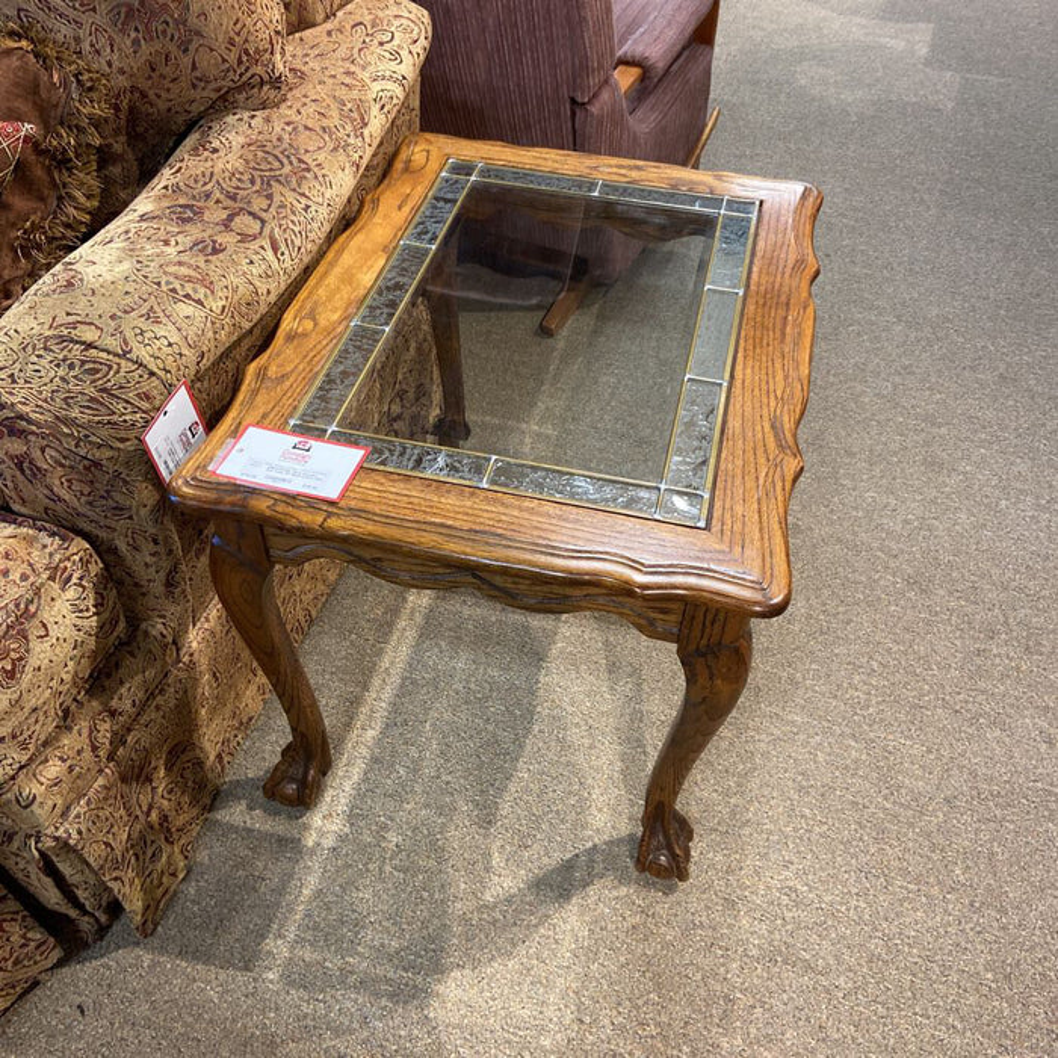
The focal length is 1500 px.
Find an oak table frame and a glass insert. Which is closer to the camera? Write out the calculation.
Oak table frame: at (532, 528), depth ≈ 138.0 cm
Glass insert: at (594, 358), depth ≈ 157.5 cm
Depths: 138.0 < 157.5
Answer: oak table frame
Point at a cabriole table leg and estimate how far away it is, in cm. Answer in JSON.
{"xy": [274, 656], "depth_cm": 160.0}
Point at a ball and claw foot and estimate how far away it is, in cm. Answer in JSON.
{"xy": [665, 844], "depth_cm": 168.5}
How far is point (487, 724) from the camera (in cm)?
184.2
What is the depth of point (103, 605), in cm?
148.3
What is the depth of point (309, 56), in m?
1.778
